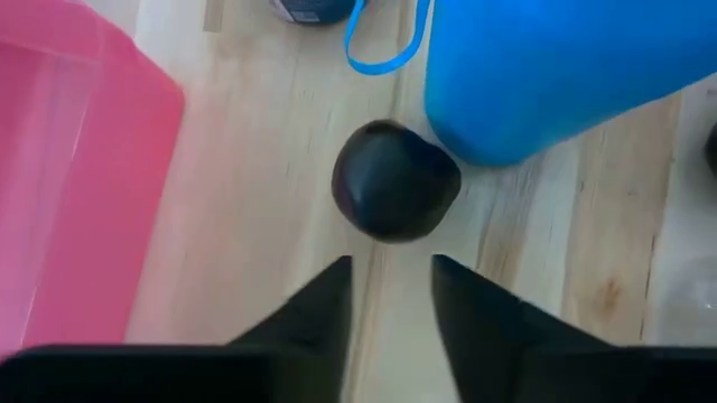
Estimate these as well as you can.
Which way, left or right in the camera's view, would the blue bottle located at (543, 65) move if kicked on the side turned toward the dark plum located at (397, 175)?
Right
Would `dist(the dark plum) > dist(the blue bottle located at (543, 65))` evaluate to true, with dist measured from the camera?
Yes
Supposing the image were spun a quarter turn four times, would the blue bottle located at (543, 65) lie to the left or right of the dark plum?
Right
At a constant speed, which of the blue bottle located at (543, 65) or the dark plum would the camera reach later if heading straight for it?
The dark plum
